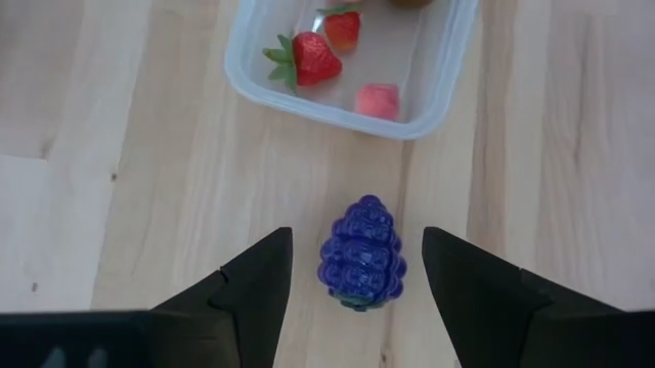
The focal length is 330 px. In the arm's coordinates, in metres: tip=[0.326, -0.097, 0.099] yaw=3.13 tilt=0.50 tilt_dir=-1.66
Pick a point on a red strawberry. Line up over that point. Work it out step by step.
Red strawberry: pixel (305, 59)
Where the gripper would land: (344, 241)
Offset right in the image: about -0.023 m
Offset up in the image: about 0.112 m
Image right, in the arm's axes = (cos(yaw), sin(yaw)) = (cos(3.13), sin(3.13)) = (-1.000, 0.012)
Image up, in the arm's axes = (-sin(yaw), cos(yaw)) = (-0.012, -1.000)
Move = offset right * image right + offset up * image up = -0.023 * (-1.000, 0.012) + 0.112 * (-0.012, -1.000) = (0.022, -0.112) m
Target = tip + move = (0.326, -0.097) + (0.022, -0.112) = (0.348, -0.209) m
Length of the move = sqrt(0.022^2 + (-0.112)^2) = 0.114 m
Lined up already (within 0.02 m)? 0.114 >= 0.02, so no
